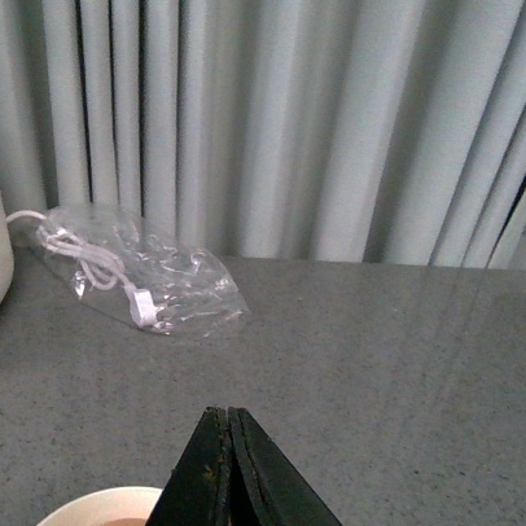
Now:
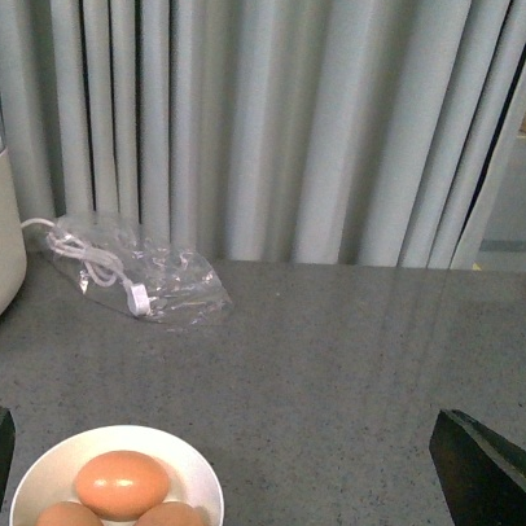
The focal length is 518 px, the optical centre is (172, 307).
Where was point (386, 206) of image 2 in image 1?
[420, 198]
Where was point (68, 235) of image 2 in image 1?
[61, 229]
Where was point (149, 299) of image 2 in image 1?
[156, 309]
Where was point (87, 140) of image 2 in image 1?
[82, 122]
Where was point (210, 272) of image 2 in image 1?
[225, 276]
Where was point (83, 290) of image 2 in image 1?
[79, 295]
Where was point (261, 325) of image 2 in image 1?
[283, 338]
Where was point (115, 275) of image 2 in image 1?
[116, 277]
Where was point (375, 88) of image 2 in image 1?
[415, 63]
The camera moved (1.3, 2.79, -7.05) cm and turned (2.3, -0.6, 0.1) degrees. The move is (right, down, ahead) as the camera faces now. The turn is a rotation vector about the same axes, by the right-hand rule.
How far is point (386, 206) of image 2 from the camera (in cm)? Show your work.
In image 1: (420, 198)
Lens distortion: small
Without the rotation = (420, 198) rotated by (-2.3, 0.6, -0.1) degrees = (425, 219)
Parallax in x = 425 - 386 = 39 px
Pixels from centre = 425 - 172 = 253 px
Depth = (focal length × move right - pixels from centre × move ahead) / parallax = (518 × 1.3 - 253 × (-7.05)) / 39 = (673.4 - (-1783.65)) / 39 = 2457.05 / 39 = 63.0 cm
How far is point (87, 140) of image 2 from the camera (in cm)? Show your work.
In image 1: (82, 122)
Lens distortion: small
Without the rotation = (82, 122) rotated by (-2.3, 0.6, -0.1) degrees = (88, 146)
Parallax in y = 146 - 140 = 6 px, too small to triangulate
Depth ≈ 58.3 cm
